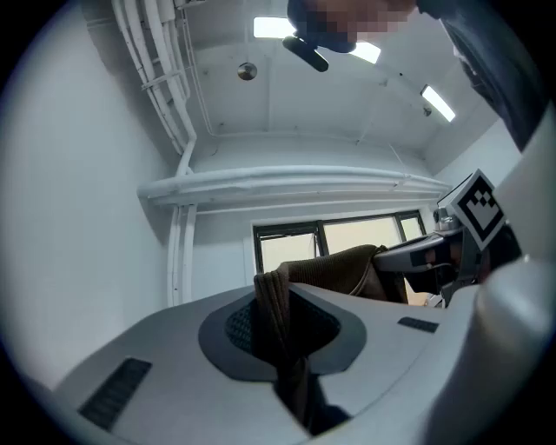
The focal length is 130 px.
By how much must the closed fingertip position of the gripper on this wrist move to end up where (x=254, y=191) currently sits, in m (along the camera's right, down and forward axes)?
(-0.233, -0.355, 1.176)

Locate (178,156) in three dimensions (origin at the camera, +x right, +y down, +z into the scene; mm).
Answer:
(-1530, -1019, 1624)

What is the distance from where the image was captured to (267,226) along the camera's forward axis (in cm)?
178.2

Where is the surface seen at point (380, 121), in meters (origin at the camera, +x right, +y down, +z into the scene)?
(1.853, -1.817, 1.653)

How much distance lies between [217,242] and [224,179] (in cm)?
73.2

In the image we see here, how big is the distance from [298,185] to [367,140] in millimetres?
2127

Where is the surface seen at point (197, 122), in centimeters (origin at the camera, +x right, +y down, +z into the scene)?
(-117.0, -145.2, 148.0)

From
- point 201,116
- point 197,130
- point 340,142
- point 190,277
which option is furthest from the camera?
point 340,142

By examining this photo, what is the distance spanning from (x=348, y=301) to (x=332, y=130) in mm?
2697

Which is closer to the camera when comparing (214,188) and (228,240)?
(214,188)

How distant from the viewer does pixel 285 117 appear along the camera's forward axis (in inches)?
68.44

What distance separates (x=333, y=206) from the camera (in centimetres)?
164.3

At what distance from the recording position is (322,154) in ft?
5.938

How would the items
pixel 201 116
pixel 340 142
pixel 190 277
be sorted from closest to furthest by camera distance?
pixel 190 277, pixel 201 116, pixel 340 142

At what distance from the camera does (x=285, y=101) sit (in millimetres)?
1492

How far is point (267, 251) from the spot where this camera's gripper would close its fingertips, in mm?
1809

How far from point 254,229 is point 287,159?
107.1 centimetres

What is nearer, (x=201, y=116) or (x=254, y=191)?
(x=254, y=191)

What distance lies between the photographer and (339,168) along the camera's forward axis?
1167 mm

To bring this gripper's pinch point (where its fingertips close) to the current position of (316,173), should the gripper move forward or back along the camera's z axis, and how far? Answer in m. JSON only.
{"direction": "forward", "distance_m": 1.034}

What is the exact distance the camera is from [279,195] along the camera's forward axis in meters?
1.590

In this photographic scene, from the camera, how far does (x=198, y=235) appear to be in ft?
4.627

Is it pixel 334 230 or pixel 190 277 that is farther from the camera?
pixel 334 230

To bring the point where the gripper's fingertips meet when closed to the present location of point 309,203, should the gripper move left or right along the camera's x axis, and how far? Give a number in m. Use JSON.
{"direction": "right", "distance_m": 0.403}

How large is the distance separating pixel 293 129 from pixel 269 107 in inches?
21.74

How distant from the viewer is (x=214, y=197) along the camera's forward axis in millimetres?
1239

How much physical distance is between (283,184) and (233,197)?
20.91 inches
